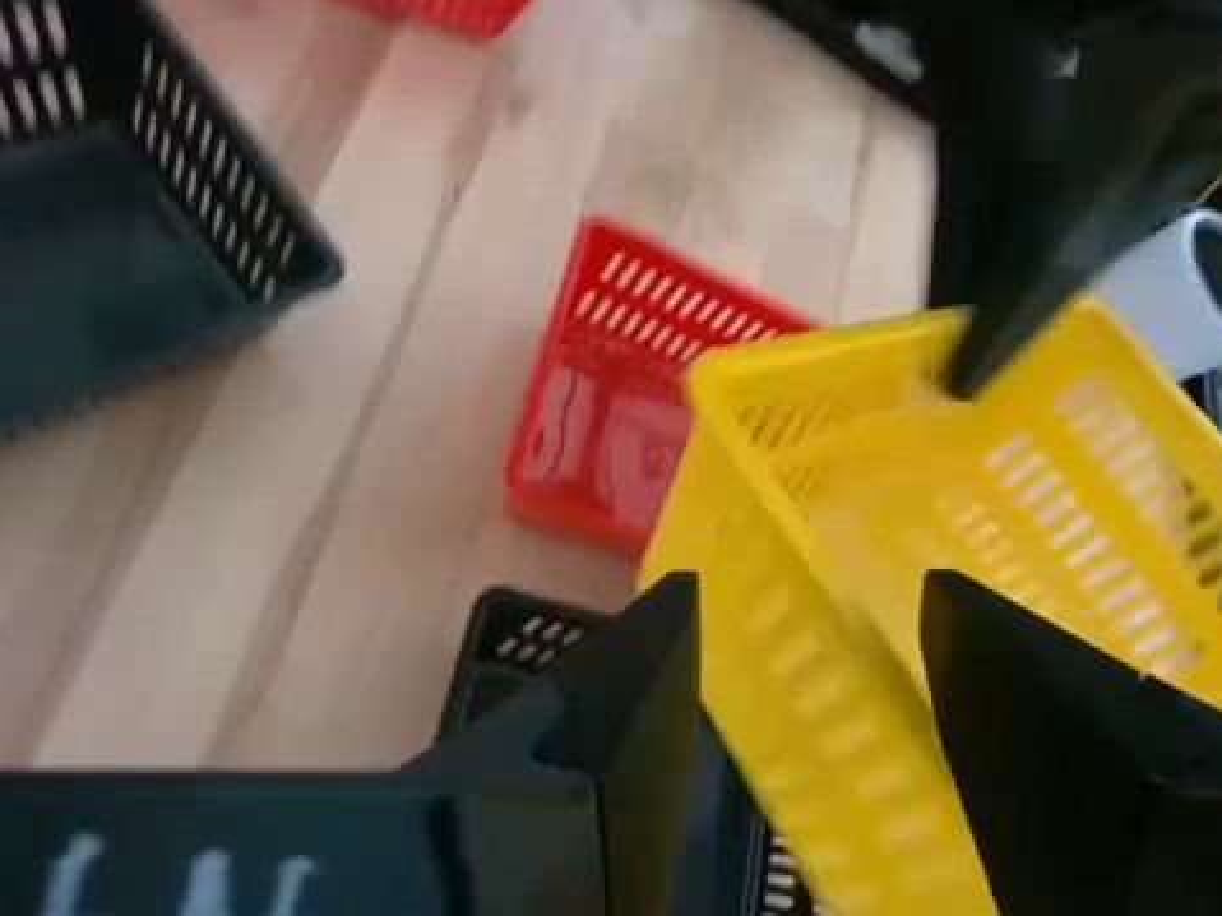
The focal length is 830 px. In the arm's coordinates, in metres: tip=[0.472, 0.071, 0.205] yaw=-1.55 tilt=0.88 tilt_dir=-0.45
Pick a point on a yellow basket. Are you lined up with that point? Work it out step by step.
Yellow basket: pixel (1065, 486)
Going straight down, the gripper lands at: (781, 612)
Error right in the picture ≈ 0.108 m
Error up in the picture ≈ 0.050 m
Picture right, in the arm's axes = (cos(yaw), sin(yaw)) = (cos(-1.55), sin(-1.55)) = (0.021, -1.000)
Picture up, in the arm's axes = (-sin(yaw), cos(yaw)) = (1.000, 0.021)
Move = error right * picture right + error up * picture up = 0.108 * (0.021, -1.000) + 0.050 * (1.000, 0.021) = (0.052, -0.107) m
New position = tip + move = (0.472, 0.071) + (0.052, -0.107) = (0.524, -0.036) m
Length of the move = sqrt(0.052^2 + (-0.107)^2) = 0.119 m
Lined up (within 0.02 m)? 0.119 >= 0.02, so no
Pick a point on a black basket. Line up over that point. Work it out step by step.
Black basket: pixel (118, 241)
Going straight down, the gripper lands at: (781, 612)
Error right in the picture ≈ -0.131 m
Error up in the picture ≈ 0.141 m
Picture right, in the arm's axes = (cos(yaw), sin(yaw)) = (cos(-1.55), sin(-1.55)) = (0.021, -1.000)
Picture up, in the arm's axes = (-sin(yaw), cos(yaw)) = (1.000, 0.021)
Move = error right * picture right + error up * picture up = -0.131 * (0.021, -1.000) + 0.141 * (1.000, 0.021) = (0.138, 0.134) m
New position = tip + move = (0.472, 0.071) + (0.138, 0.134) = (0.610, 0.205) m
Length of the move = sqrt(0.138^2 + 0.134^2) = 0.192 m
Lined up already (within 0.02 m)? 0.192 >= 0.02, so no
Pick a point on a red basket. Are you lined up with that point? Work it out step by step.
Red basket: pixel (651, 312)
Going straight down, the gripper lands at: (781, 612)
Error right in the picture ≈ 0.046 m (measured parallel to the ground, though from here the point appears left of the landing spot)
Error up in the picture ≈ 0.158 m
Picture right, in the arm's axes = (cos(yaw), sin(yaw)) = (cos(-1.55), sin(-1.55)) = (0.021, -1.000)
Picture up, in the arm's axes = (-sin(yaw), cos(yaw)) = (1.000, 0.021)
Move = error right * picture right + error up * picture up = 0.046 * (0.021, -1.000) + 0.158 * (1.000, 0.021) = (0.159, -0.043) m
New position = tip + move = (0.472, 0.071) + (0.159, -0.043) = (0.631, 0.028) m
Length of the move = sqrt(0.159^2 + (-0.043)^2) = 0.165 m
Lined up (within 0.02 m)? 0.165 >= 0.02, so no
